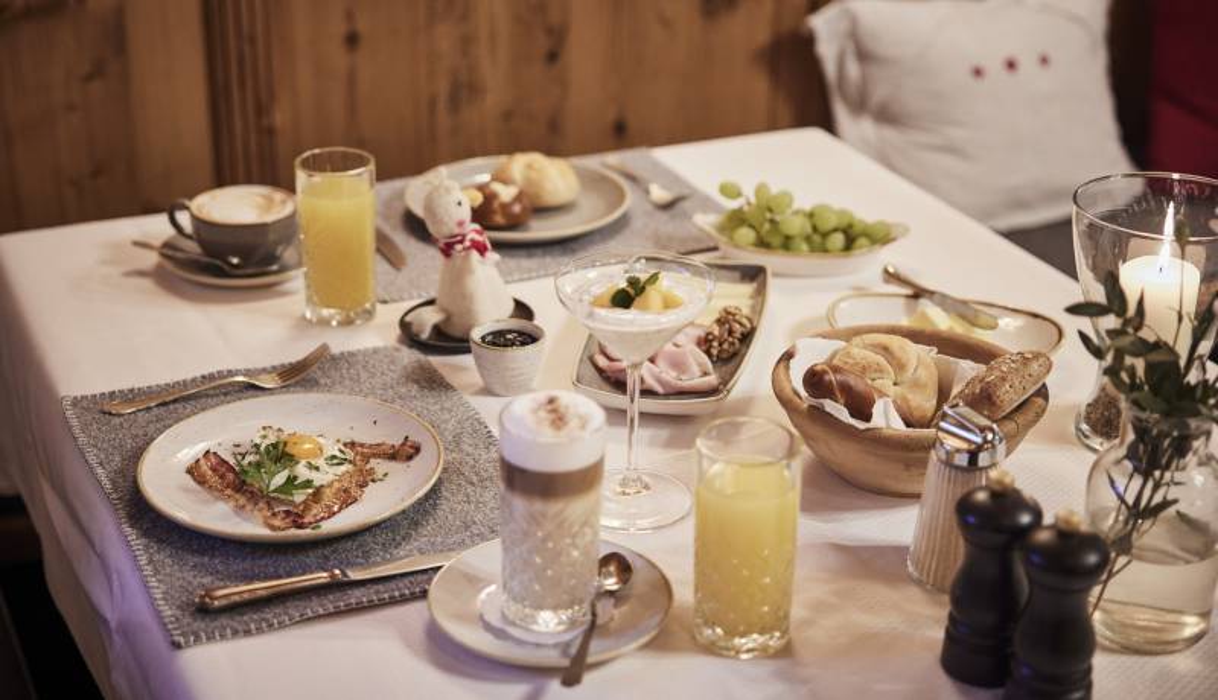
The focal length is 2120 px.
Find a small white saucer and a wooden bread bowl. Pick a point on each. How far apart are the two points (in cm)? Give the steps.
Small white saucer: at (532, 653), depth ≈ 135.1 cm
Wooden bread bowl: at (892, 446), depth ≈ 150.2 cm
Offset in the image plane ≈ 28.0 cm
Depth offset = 150.2 − 135.1 = 15.1 cm
Straight-line distance = √(offset in the image plane² + depth offset²) = √(28.0² + 15.1²) = 31.8 cm
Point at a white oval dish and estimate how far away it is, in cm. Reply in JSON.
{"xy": [297, 419], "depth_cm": 162.8}
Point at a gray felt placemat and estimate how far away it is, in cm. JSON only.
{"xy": [239, 560], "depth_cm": 145.9}
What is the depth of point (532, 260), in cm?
199.5
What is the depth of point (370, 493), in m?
1.530
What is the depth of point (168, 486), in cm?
152.9
